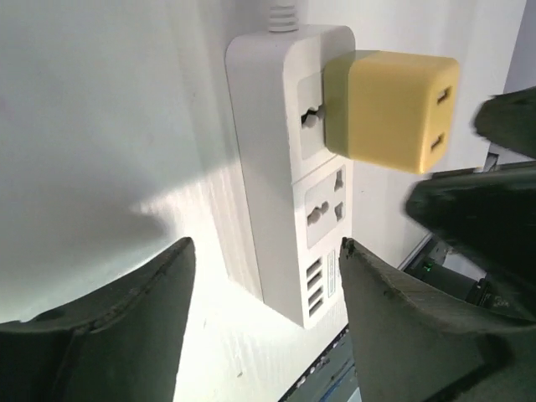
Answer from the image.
Which horizontal direction in the image must a gripper holding the plug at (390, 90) go to deliver it to the white power strip, left or right?
Left.
Would a person facing the camera see the white power strip to the right of the plug?
Yes.
